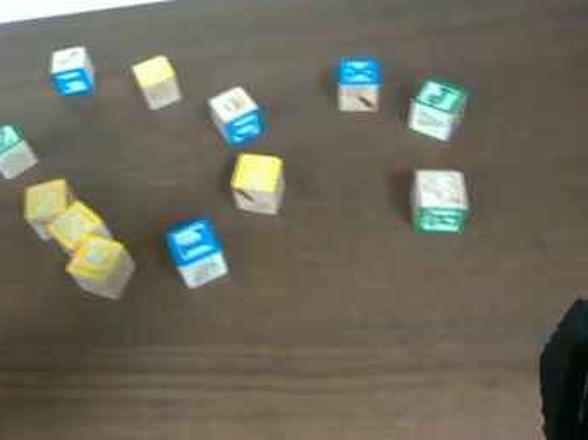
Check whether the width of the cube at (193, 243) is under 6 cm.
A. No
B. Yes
B

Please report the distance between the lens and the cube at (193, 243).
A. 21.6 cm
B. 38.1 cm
B

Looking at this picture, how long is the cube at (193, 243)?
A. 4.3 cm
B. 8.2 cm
A

